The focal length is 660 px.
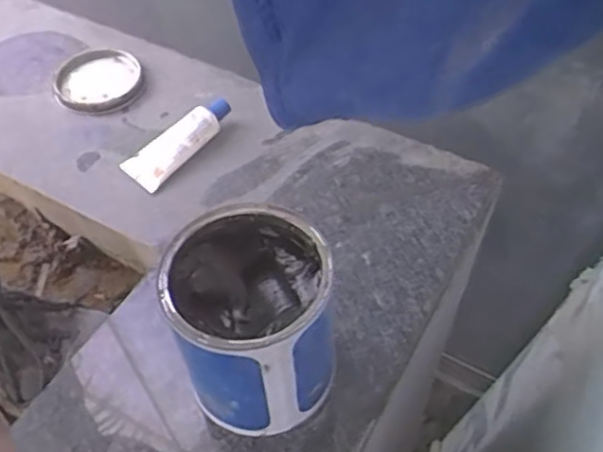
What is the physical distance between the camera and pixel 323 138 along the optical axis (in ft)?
2.029

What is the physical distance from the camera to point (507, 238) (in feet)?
3.286

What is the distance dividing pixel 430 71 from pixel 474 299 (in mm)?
1107

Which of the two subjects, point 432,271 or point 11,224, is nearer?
point 432,271

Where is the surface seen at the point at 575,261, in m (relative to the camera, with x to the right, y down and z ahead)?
(0.391, 0.051, 0.937)

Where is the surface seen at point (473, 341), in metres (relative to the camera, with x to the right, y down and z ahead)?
(0.321, 0.216, 1.230)

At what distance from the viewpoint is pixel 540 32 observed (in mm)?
79

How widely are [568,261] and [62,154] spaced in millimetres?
700

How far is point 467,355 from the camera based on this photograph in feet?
4.173

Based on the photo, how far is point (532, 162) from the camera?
86.4cm

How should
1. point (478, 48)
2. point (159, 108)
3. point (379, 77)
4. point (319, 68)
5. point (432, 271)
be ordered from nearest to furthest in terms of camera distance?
point (478, 48)
point (379, 77)
point (319, 68)
point (432, 271)
point (159, 108)

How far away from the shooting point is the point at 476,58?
0.289 ft

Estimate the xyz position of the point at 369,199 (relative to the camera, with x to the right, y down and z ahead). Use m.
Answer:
(0.060, -0.023, 0.579)

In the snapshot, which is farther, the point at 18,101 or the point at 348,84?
the point at 18,101

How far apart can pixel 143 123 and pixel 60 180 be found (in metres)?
0.097

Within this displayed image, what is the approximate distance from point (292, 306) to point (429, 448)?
46.86 inches

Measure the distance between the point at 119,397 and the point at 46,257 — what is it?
30.3cm

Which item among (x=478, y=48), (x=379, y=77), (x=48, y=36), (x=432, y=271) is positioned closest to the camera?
(x=478, y=48)

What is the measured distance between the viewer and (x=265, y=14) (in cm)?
15.5

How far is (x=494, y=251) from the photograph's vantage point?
104.5 centimetres

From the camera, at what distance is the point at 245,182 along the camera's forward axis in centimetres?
59.1

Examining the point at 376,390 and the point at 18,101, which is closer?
the point at 376,390

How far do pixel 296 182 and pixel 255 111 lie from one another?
0.312 feet
